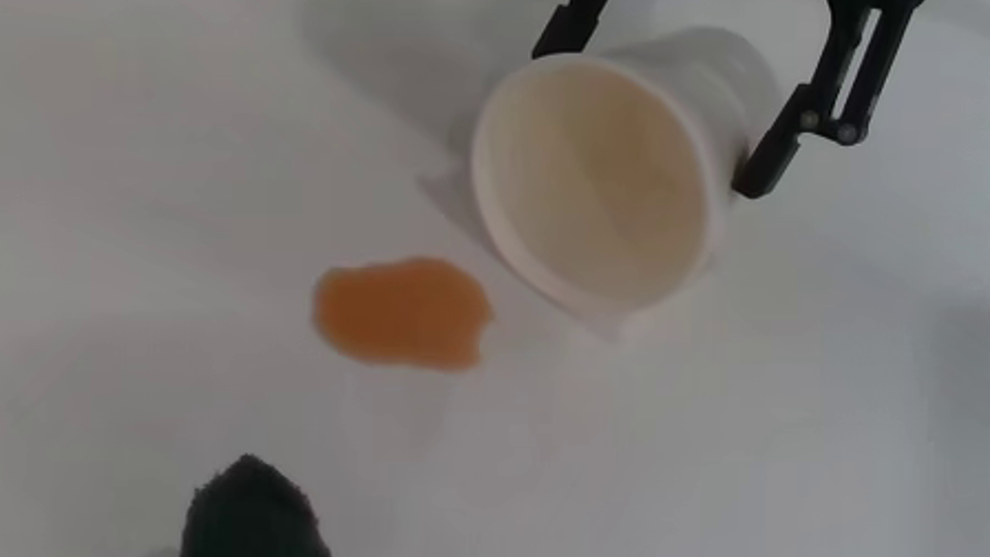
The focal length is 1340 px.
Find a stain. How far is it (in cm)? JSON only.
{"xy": [401, 312], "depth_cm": 34.8}
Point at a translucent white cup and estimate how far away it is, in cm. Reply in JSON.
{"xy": [604, 182], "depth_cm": 38.0}
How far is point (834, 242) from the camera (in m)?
0.426
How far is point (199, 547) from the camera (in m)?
0.229
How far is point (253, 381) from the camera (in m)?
0.318
